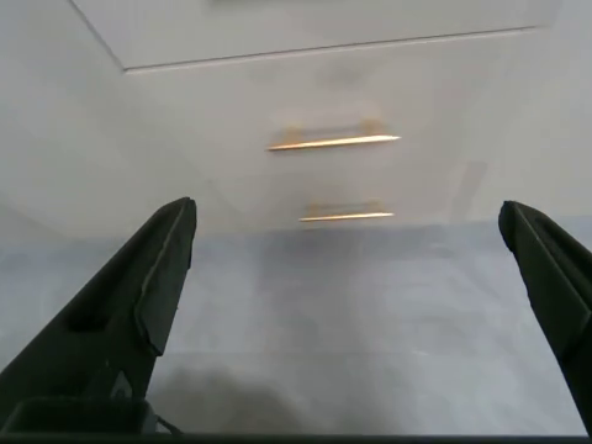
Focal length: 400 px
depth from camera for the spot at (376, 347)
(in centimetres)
The spot at (376, 347) has a depth from the camera of 85.3 centimeters.
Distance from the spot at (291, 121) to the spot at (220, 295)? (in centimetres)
The vector from the spot at (220, 295) to the spot at (291, 121) has a length of 57.0 centimeters.
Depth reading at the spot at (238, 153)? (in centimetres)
The spot at (238, 153) is at a depth of 56.3 centimeters.
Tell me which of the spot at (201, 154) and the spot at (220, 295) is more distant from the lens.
Depth comparison of the spot at (201, 154) and the spot at (220, 295): the farther is the spot at (220, 295).
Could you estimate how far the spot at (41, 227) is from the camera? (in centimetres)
The distance between the lens and the spot at (41, 227) is 84.5 centimeters.
